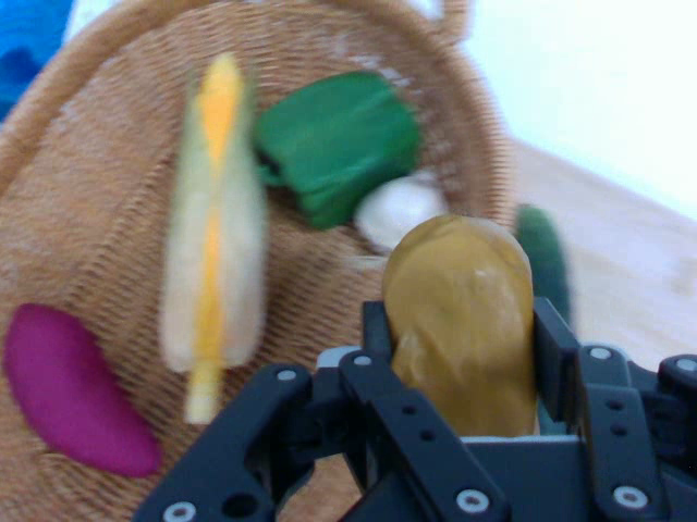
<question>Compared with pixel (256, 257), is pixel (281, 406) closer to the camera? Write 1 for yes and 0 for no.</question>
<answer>1</answer>
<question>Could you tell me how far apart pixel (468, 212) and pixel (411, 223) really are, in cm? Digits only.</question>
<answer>3.1</answer>
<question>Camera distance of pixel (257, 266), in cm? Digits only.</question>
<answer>33.9</answer>
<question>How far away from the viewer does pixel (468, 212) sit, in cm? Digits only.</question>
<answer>34.2</answer>
